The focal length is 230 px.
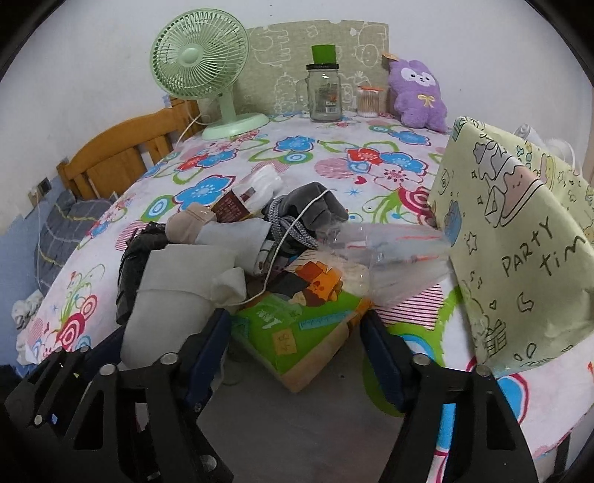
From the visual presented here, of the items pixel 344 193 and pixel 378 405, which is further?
pixel 344 193

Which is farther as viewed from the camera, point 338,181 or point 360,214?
point 338,181

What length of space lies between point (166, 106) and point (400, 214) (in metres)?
0.76

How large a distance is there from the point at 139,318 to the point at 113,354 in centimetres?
3.4

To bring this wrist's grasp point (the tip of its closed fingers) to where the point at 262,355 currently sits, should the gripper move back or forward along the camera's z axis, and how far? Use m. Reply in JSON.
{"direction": "back", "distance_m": 0.030}

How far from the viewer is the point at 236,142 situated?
1.338 ft

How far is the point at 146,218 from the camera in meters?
0.25

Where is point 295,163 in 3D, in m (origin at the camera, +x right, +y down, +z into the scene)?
(0.000, -0.123, 0.293)

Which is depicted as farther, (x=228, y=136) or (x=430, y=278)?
(x=228, y=136)

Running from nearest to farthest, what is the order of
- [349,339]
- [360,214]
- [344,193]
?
[349,339]
[360,214]
[344,193]

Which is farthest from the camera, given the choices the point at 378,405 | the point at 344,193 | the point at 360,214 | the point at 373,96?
the point at 373,96

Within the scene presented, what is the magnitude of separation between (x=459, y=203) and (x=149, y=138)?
0.85m

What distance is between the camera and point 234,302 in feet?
0.39

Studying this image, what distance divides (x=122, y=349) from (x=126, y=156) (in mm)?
876

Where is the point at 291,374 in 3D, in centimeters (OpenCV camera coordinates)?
(-0.2, 5.4, 9.4)

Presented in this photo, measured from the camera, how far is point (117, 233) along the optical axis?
0.24m

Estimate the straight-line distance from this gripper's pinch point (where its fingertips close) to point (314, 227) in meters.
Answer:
0.06

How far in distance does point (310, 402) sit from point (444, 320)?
9.7 cm

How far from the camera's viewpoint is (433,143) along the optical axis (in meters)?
0.34

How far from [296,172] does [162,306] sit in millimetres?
224

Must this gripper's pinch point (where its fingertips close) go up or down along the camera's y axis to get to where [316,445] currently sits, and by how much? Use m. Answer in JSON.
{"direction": "down", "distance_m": 0.058}

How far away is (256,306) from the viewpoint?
0.390 feet

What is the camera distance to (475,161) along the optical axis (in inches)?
3.87

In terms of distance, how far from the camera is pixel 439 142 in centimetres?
34.3

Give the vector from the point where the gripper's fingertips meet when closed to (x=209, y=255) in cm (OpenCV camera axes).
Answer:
(-5.2, -3.6, 0.1)

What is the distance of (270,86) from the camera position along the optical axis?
50.8 cm

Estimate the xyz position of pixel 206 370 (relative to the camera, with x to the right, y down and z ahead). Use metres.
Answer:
(-0.036, 0.046, 0.079)
